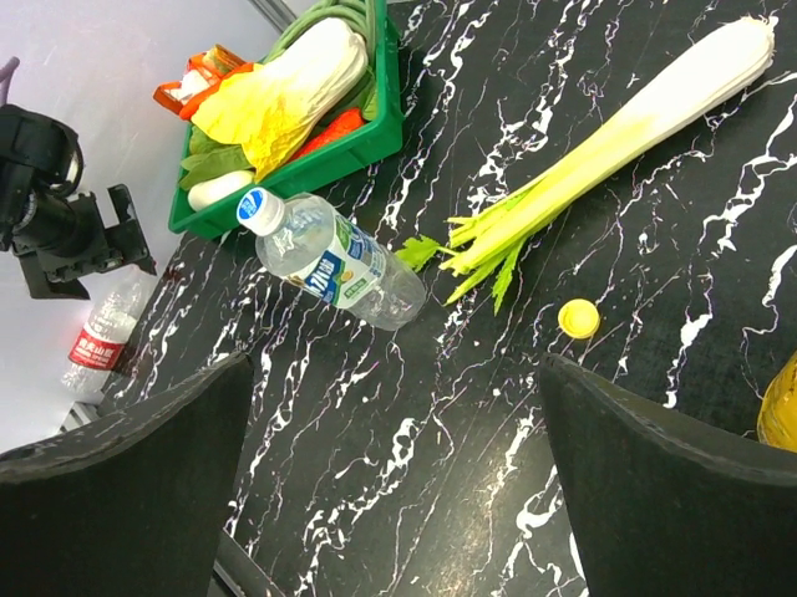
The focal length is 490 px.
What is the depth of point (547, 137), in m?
0.475
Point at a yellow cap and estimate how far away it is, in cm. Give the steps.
Position in the image: (579, 320)
Edges: (558, 319), (599, 319)
Size in pixels = 599 - 558 = 41 px
Physical size ~ 3.1 cm
Distance = focal length * physical size / size in pixels = 490 * 3.1 / 41 = 37.0 cm
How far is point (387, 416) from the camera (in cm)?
46.2
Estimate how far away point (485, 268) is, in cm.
45.1
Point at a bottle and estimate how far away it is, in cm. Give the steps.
Position in the image: (308, 245)
Edges: (310, 292), (348, 220)
Size in pixels = sqrt((348 - 310)**2 + (292 - 220)**2) = 81 px
Physical size ~ 6.5 cm
Distance = focal length * physical size / size in pixels = 490 * 6.5 / 81 = 39.3 cm
